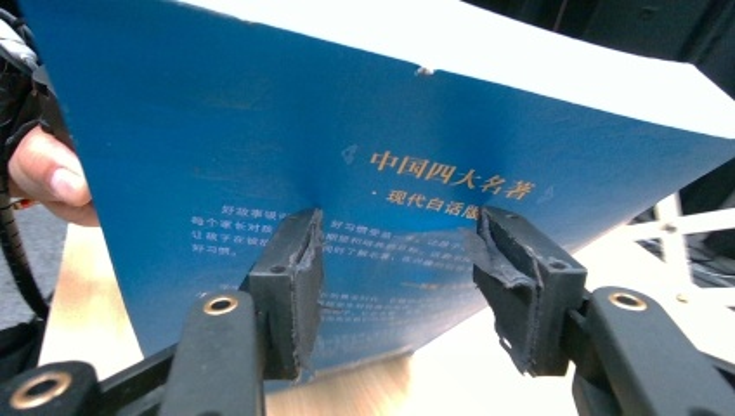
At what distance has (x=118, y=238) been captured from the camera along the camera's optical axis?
11.8 cm

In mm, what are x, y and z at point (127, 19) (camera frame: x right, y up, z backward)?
(-46, 36, -72)

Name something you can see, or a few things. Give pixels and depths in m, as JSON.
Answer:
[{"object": "blue cover", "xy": [434, 130], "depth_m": 0.103}]

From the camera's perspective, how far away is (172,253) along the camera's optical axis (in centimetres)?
12.8

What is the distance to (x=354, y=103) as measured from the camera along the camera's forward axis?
0.306ft

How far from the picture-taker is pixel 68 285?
281 mm

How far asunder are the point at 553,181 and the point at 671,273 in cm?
27.9

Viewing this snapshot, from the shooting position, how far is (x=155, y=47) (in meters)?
0.077

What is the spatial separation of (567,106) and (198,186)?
0.105 m

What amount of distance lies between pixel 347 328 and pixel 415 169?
0.381ft

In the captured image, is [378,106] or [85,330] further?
[85,330]

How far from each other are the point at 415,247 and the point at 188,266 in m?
0.084

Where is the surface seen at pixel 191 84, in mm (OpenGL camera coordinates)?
(-39, 28, -84)

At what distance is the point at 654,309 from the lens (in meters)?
0.062

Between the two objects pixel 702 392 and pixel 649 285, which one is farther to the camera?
pixel 649 285

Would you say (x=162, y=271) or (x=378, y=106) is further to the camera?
(x=162, y=271)

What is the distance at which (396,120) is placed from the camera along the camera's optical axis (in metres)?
0.099

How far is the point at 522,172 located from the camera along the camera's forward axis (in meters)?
0.120
